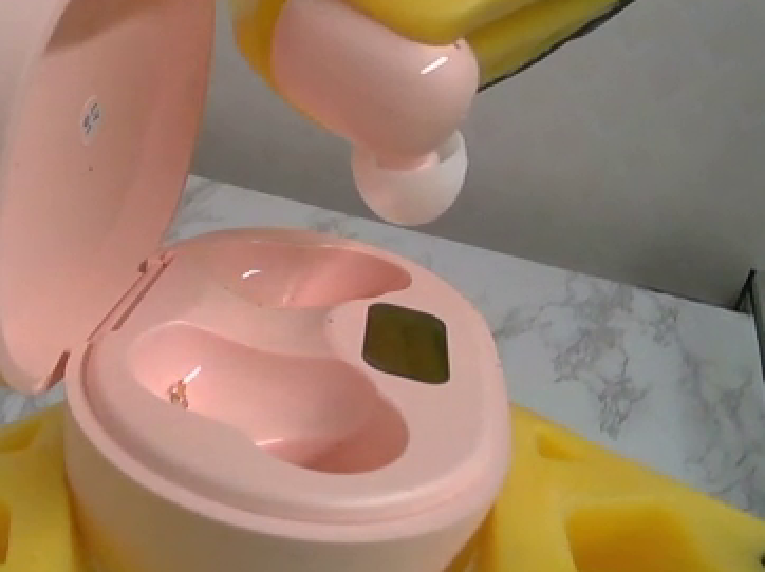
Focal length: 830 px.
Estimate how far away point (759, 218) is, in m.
0.679
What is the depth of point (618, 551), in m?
0.067
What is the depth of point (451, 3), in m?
0.074
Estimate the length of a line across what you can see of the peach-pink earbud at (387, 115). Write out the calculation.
Physical size ~ 2.2 cm
Endpoints: (270, 66), (465, 148)
Size in the image = sqrt((465 - 270)**2 + (148 - 66)**2) = 212 px
